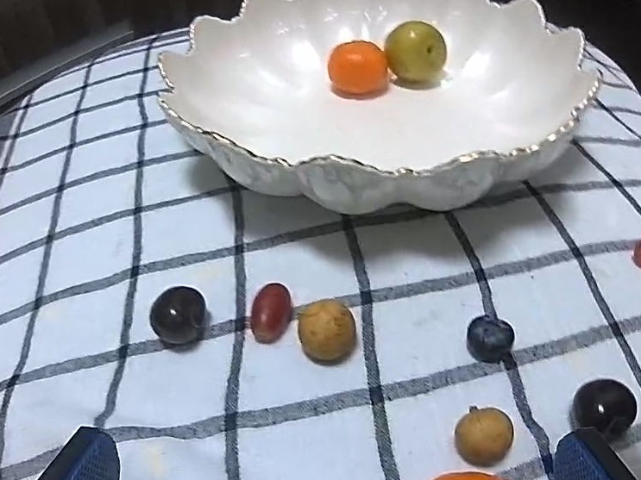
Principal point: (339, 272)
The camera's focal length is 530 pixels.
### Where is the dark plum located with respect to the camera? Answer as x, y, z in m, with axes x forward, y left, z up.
(0.189, -0.107, -0.050)

